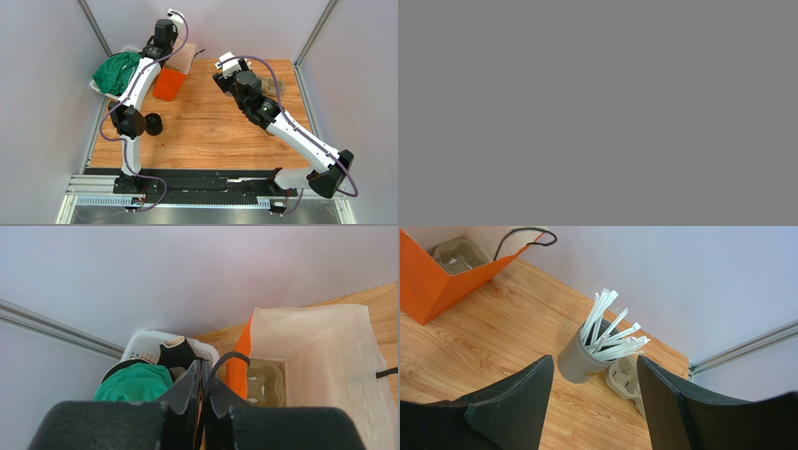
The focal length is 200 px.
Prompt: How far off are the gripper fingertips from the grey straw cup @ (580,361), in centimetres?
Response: 28 cm

